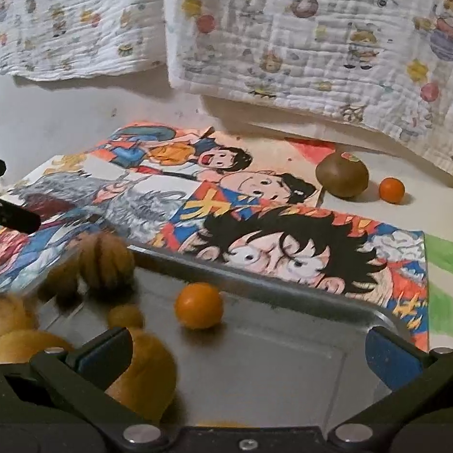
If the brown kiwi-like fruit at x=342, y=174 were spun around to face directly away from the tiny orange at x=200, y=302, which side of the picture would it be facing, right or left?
right
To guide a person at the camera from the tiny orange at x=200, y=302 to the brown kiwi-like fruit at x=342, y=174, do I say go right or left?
right
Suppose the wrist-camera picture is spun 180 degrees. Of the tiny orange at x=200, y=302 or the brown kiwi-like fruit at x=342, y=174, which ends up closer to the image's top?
the tiny orange
